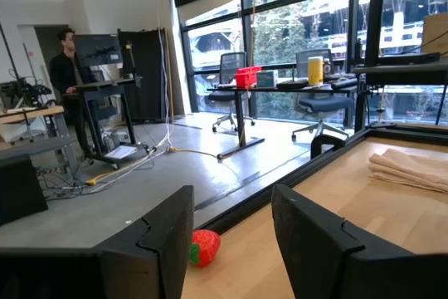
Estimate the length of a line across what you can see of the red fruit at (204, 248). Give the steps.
Actual size ~ 4.6 cm
Endpoints: (200, 267), (208, 230)
Size in the image = sqrt((208 - 200)**2 + (267 - 230)**2) = 38 px
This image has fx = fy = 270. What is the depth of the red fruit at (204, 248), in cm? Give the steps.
Depth = focal length * actual size / size in the image = 270 * 4.6 / 38 = 32.7 cm
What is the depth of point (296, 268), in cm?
8.3
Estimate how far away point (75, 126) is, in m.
3.146
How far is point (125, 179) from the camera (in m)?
2.797
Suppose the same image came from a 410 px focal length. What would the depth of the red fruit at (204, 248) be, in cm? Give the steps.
Depth = focal length * actual size / size in the image = 410 * 4.6 / 38 = 49.6 cm
